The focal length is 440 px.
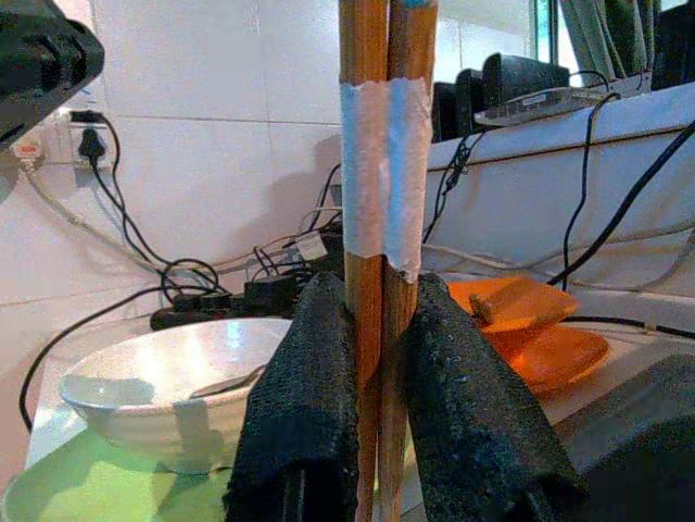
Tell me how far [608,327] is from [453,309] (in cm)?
45.0

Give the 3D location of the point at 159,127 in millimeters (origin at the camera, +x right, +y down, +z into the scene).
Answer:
(-309, -211, 718)

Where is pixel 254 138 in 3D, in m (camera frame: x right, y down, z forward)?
(-0.172, -0.220, 0.818)

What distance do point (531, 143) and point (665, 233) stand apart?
0.190 metres

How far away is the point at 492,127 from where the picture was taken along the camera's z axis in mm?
554

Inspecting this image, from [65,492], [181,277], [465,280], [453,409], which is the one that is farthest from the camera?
[181,277]

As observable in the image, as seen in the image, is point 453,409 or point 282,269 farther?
point 282,269

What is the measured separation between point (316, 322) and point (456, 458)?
0.032 meters

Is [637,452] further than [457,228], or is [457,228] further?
[457,228]

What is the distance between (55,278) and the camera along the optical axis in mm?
647

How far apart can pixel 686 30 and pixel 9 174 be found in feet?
2.744

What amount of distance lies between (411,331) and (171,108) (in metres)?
0.763

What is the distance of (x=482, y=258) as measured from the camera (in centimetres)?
59.8

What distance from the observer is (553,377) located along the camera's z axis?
331mm

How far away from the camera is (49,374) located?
1.508 ft

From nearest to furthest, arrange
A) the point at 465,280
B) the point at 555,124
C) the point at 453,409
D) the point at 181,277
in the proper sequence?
the point at 453,409
the point at 555,124
the point at 465,280
the point at 181,277

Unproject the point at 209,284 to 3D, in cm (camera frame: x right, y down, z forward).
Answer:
(-24.1, 5.0, 76.6)

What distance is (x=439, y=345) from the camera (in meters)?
0.072

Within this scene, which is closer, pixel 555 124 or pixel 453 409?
pixel 453 409

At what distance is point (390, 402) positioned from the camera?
0.088 metres

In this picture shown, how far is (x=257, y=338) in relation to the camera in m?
0.337

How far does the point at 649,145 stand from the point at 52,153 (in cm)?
74.6

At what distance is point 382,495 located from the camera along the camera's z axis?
0.349 ft
